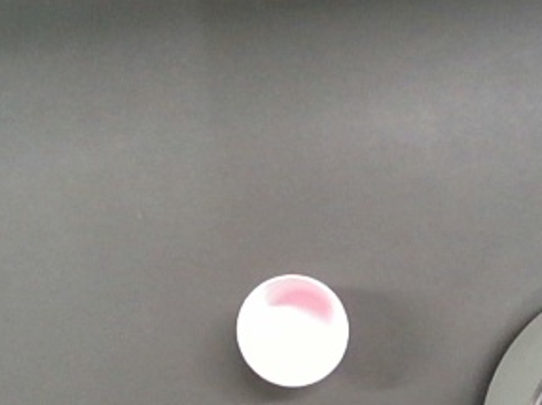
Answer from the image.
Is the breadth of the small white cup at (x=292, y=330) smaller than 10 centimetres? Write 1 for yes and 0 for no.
1
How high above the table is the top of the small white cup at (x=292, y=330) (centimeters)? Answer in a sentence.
Its top is 6.4 centimetres up.
